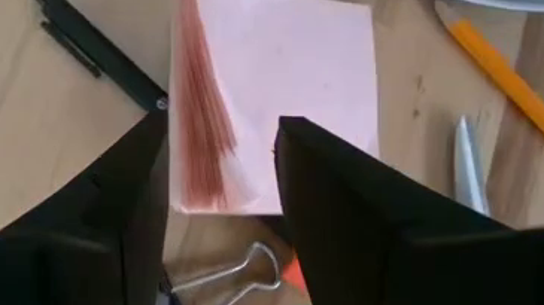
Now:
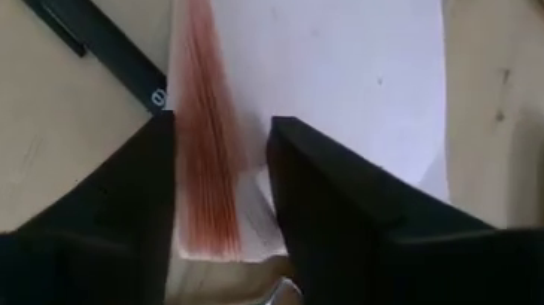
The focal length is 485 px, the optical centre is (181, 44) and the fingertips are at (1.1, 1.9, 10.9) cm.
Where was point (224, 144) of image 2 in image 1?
[211, 128]
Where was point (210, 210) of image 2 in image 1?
[202, 174]
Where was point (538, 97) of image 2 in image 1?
[444, 98]
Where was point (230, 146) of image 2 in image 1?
[216, 130]
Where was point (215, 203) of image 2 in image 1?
[205, 169]
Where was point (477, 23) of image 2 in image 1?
[398, 42]
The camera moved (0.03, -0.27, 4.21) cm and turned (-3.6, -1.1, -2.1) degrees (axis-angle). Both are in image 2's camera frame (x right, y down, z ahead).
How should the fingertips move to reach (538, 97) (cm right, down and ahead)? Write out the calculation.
Same point in image 1: (444, 98)
Lens distortion: small
Corrected for the turn = (444, 98) rotated by (3.6, 1.1, 2.1) degrees = (453, 78)
Shift in x = 453 − 538 = -85 px
Pixels from centre = 453 − 181 = 272 px
Depth = (focal length × move right − pixels from centre × move ahead) ÷ shift = (485 × 0.03 − 272 × 4.21) ÷ (-85) = (14.55 − 1145.12) ÷ (-85) = -1130.57 ÷ (-85) = 13.3 cm
Right of the camera = (x − centre x) × depth ÷ focal length = (538 − 181) × 13.3 ÷ 485 = 9.8 cm
Down from the camera = (y − centre y) × depth ÷ focal length = (97 − 44) × 13.3 ÷ 485 = 1.5 cm
Offset = (right, down, depth) − fingertips = (9.8, 1.5, 13.3) − (1.1, 1.9, 10.9) = (8.7, -0.4, 2.4) cm
Is that point where the fingertips would close? no
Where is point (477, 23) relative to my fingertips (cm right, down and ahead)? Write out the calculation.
Same point in image 1: (398, 42)
Lens distortion: small
Corrected for the turn = (398, 42) rotated by (3.6, 1.1, 2.1) degrees = (410, 20)
Shift in x = 410 − 477 = -67 px
Pixels from centre = 410 − 181 = 229 px
Depth = (focal length × move right − pixels from centre × move ahead) ÷ shift = (485 × 0.03 − 229 × 4.21) ÷ (-67) = (14.55 − 964.09) ÷ (-67) = -949.54 ÷ (-67) = 14.2 cm
Right of the camera = (x − centre x) × depth ÷ focal length = (477 − 181) × 14.2 ÷ 485 = 8.7 cm
Down from the camera = (y − centre y) × depth ÷ focal length = (23 − 44) × 14.2 ÷ 485 = -0.6 cm
Offset = (right, down, depth) − fingertips = (8.7, -0.6, 14.2) − (1.1, 1.9, 10.9) = (7.6, -2.5, 3.3) cm
Is that point where the fingertips would close? no
